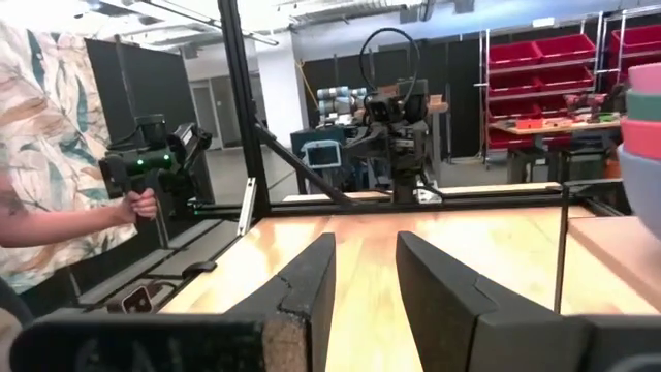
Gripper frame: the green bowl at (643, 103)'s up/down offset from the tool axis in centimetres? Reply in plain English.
Jog 3.5 cm up.
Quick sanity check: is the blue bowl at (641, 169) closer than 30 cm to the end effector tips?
Yes
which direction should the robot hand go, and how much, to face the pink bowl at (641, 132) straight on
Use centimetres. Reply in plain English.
Move 17.0 cm to the right and 1.8 cm up.
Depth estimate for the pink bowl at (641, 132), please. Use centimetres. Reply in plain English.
It's roughly 19.3 cm from the lens.
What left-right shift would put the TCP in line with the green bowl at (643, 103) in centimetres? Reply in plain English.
Maybe 16.8 cm to the right.
